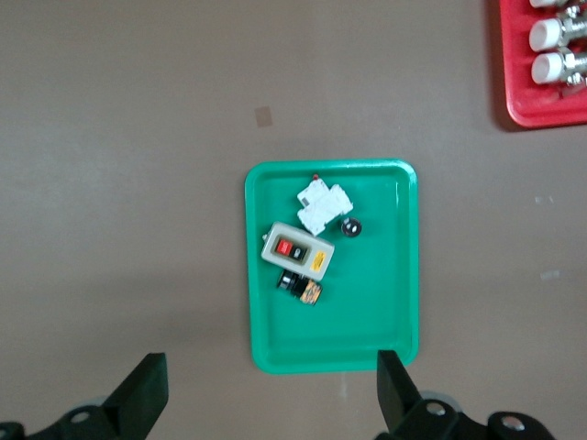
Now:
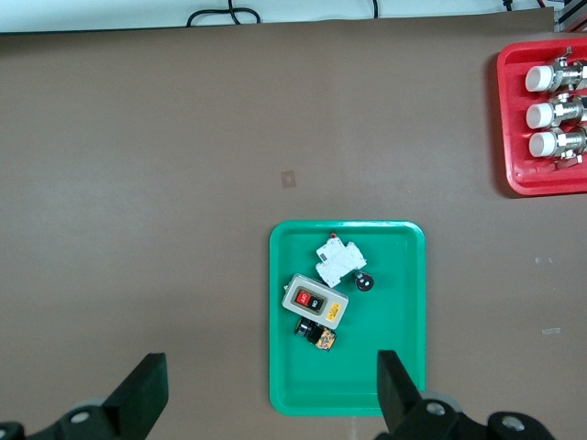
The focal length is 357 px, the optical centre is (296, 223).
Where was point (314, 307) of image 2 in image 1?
[296, 257]
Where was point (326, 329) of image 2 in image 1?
[310, 281]
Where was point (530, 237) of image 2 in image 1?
[530, 175]
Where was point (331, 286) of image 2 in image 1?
[315, 234]
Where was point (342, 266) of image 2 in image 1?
[326, 211]
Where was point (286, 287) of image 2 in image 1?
[265, 236]
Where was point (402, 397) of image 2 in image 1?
on the gripper
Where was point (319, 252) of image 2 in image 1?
[301, 197]
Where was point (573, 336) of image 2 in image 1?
[572, 279]
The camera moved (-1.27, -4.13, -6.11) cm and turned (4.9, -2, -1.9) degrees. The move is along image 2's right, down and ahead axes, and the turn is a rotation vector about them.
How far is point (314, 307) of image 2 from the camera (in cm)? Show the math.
Same point in image 1: (296, 257)
Lens distortion: small
With the camera's turn undone = (296, 257) rotated by (-4.9, 2, 1.9) degrees = (307, 288)
Parallax in y = 288 - 307 = -19 px
Pixels from centre = 288 - 223 = 65 px
Depth = (focal length * move down - pixels from centre * move ahead) / parallax = (357 * (-4.13) - 65 * (-6.11)) / (-19) = (-1474.41 - (-397.15)) / (-19) = -1077.26 / (-19) = 56.7 cm
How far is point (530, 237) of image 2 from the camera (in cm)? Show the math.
Same point in image 1: (530, 175)
Lens distortion: small
With the camera's turn undone = (530, 175) rotated by (-4.9, 2, 1.9) degrees = (548, 213)
Parallax in y = 213 - 237 = -24 px
Pixels from centre = 213 - 223 = -10 px
Depth = (focal length * move down - pixels from centre * move ahead) / parallax = (357 * (-4.13) - (-10) * (-6.11)) / (-24) = (-1474.41 - 61.1) / (-24) = -1535.51 / (-24) = 64.0 cm
